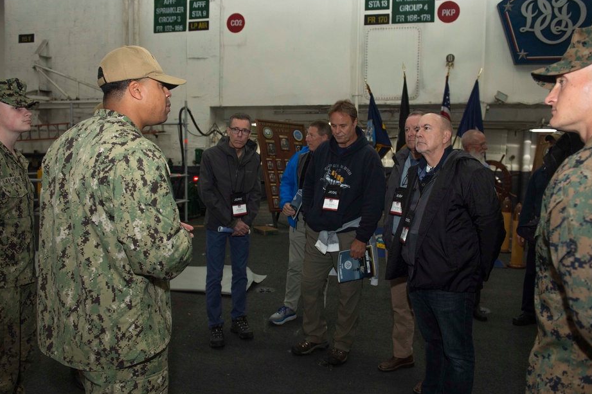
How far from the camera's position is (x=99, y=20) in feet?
39.4

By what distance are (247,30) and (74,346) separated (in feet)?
35.6

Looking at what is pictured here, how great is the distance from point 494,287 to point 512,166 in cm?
729

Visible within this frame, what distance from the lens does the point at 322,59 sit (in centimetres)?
1091

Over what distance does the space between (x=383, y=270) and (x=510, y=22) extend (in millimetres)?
6845

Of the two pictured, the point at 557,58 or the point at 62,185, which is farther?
the point at 557,58

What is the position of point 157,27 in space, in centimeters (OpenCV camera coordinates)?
(-364, -443, 1187)

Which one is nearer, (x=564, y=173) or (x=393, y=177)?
(x=564, y=173)

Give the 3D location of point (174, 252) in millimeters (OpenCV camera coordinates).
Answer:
(-398, 183, 1487)

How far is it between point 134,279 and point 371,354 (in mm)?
2557

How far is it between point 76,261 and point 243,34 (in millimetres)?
10731

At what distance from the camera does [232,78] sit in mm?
11614

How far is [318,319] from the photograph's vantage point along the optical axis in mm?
3597

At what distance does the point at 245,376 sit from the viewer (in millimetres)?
3217

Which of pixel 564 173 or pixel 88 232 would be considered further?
pixel 88 232

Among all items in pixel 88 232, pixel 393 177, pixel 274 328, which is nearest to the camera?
pixel 88 232

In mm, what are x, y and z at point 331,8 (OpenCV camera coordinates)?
(853, -4456, 10686)

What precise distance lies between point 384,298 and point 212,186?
7.76ft

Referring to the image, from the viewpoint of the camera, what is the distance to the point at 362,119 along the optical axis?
12.0 meters

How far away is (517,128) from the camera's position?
11.4m

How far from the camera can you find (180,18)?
11705 mm

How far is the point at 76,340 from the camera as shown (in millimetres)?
1549

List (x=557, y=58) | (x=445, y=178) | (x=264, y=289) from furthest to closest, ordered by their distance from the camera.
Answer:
(x=557, y=58) > (x=264, y=289) > (x=445, y=178)
